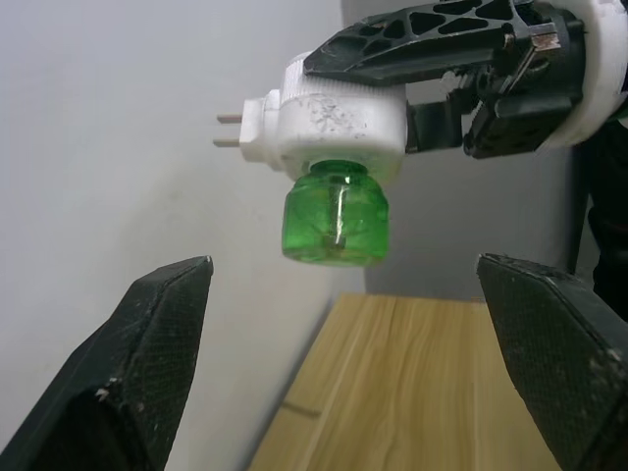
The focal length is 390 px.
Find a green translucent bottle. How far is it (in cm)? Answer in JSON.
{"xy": [337, 206], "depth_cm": 12.7}
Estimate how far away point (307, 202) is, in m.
0.13
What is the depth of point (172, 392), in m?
0.07
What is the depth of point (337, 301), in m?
0.62
